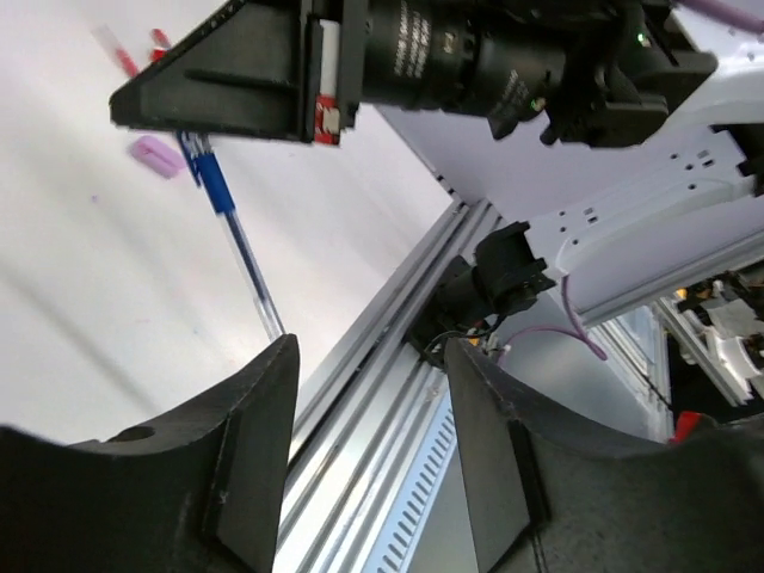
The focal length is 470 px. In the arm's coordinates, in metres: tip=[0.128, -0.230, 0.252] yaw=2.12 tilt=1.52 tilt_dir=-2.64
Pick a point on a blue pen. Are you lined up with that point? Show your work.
Blue pen: at (195, 146)
Going straight down, the gripper lands at: (147, 491)
Gap right in the picture ≈ -0.067 m (measured in the arm's xy plane; from this camera angle, the point appears right of the landing spot)
Gap up in the picture ≈ 0.107 m
Picture right, in the arm's axes = (cos(yaw), sin(yaw)) = (cos(2.12), sin(2.12)) = (-0.522, 0.853)
Picture up, in the arm's axes = (-sin(yaw), cos(yaw)) = (-0.853, -0.522)
Move = gap right × picture right + gap up × picture up = -0.067 × (-0.522, 0.853) + 0.107 × (-0.853, -0.522) = (-0.056, -0.113) m
Target = tip + move = (0.128, -0.230) + (-0.056, -0.113) = (0.072, -0.343) m
Length of the move = √((-0.056)² + (-0.113)²) = 0.126 m
Lined up (within 0.02 m)? 0.126 ≥ 0.02, so no
